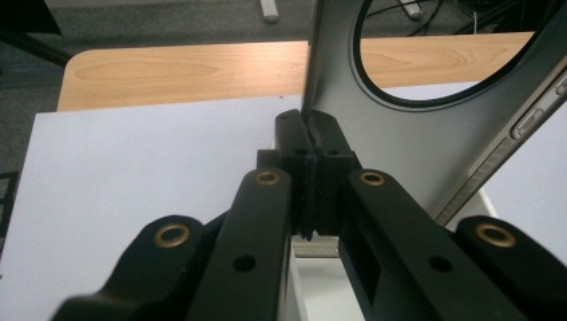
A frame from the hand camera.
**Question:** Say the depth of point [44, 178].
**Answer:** approx. 20.7 cm

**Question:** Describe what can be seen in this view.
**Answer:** A black gripper with brass-coloured rings at its joints reaches over a white surface on a light wooden table. To the right stands a silvery grey object with a large round opening, and something white with raised edges sits below the gripper. Dark grey floor and some cables show in the background.

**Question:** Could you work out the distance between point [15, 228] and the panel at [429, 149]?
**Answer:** approx. 25.6 cm

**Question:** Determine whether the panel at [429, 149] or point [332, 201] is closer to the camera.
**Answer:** point [332, 201]

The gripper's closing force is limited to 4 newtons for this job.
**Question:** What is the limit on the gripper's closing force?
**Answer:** 4 newtons

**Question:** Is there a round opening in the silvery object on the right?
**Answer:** Yes, a large one

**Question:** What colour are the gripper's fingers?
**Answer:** Black

